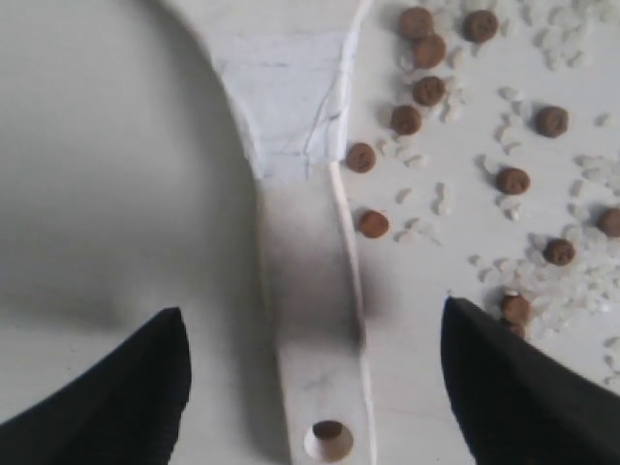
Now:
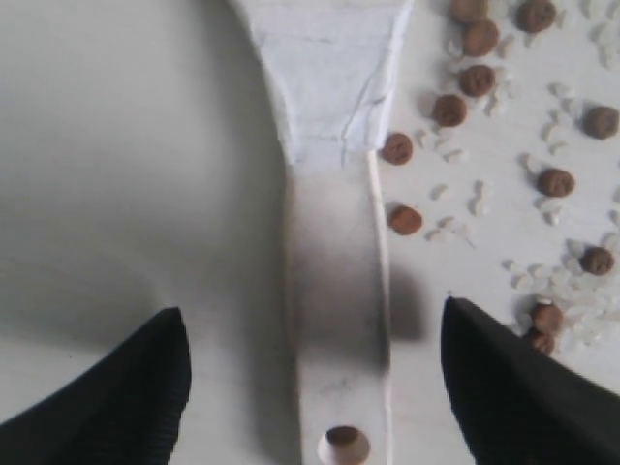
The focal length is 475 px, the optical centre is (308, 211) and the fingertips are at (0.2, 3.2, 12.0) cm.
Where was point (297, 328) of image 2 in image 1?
[276, 329]
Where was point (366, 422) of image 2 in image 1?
[349, 416]
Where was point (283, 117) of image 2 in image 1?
[247, 137]
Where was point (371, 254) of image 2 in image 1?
[341, 257]
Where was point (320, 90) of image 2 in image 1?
[280, 110]
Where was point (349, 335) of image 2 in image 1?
[325, 334]
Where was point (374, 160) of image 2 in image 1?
[336, 170]
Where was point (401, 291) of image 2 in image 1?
[373, 290]
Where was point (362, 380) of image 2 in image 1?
[342, 375]
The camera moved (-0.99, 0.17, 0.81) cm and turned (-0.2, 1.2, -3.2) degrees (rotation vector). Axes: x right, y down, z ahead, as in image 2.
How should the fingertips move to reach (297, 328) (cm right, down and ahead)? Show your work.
In image 1: (276, 329)
Lens distortion: small
With the camera's turn undone = (276, 329) rotated by (0.2, -1.2, 3.2) degrees = (260, 325)
Parallax in x = 260 - 297 = -37 px
Pixels from centre = 260 - 308 = -48 px
Depth = (focal length * move right - pixels from centre * move ahead) / parallax = (475 * (-0.99) - (-48) * 0.81) / (-37) = (-470.25 - (-38.88)) / (-37) = -431.37 / (-37) = 11.7 cm
Right of the camera = (x - centre x) * depth / focal length = (297 - 308) * 11.7 / 475 = -0.3 cm
Down from the camera = (y - centre y) * depth / focal length = (328 - 211) * 11.7 / 475 = 2.9 cm
From the fingertips = (right, down, depth) - fingertips = (-0.3, 2.9, 11.7) - (0.2, 3.2, 12.0) = (-0.5, -0.3, -0.3) cm
Between the fingers? yes
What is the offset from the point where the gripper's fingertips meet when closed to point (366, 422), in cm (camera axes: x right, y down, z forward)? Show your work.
In image 1: (349, 416)
Lens distortion: small
With the camera's turn undone = (349, 416) rotated by (0.2, -1.2, 3.2) degrees = (328, 415)
Parallax in x = 328 - 366 = -38 px
Pixels from centre = 328 - 308 = 20 px
Depth = (focal length * move right - pixels from centre * move ahead) / parallax = (475 * (-0.99) - 20 * 0.81) / (-38) = (-470.25 - 16.2) / (-38) = -486.45 / (-38) = 12.8 cm
Right of the camera = (x - centre x) * depth / focal length = (366 - 308) * 12.8 / 475 = 1.6 cm
Down from the camera = (y - centre y) * depth / focal length = (422 - 211) * 12.8 / 475 = 5.7 cm
From the fingertips = (right, down, depth) - fingertips = (1.6, 5.7, 12.8) - (0.2, 3.2, 12.0) = (1.4, 2.5, 0.8) cm
Between the fingers? no
